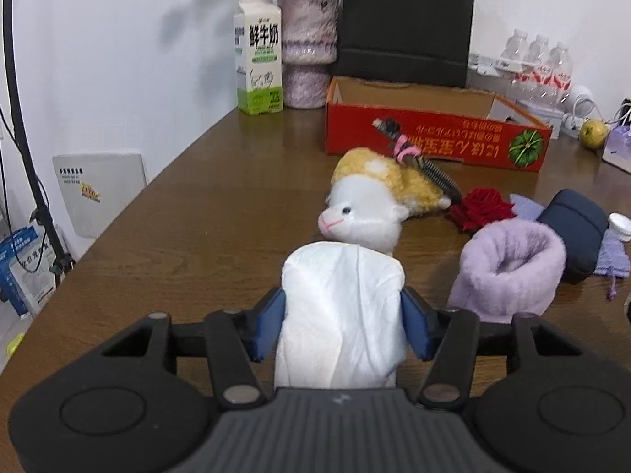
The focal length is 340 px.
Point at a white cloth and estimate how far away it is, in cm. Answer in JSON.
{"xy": [341, 338], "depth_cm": 12.5}
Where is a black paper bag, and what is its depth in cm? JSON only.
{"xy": [407, 13], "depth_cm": 56.3}
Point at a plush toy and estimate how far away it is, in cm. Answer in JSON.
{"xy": [374, 193], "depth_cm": 26.6}
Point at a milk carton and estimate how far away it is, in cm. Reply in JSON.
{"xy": [257, 20], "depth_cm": 53.5}
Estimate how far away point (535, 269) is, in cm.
18.7
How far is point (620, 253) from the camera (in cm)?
26.2
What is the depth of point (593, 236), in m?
0.26
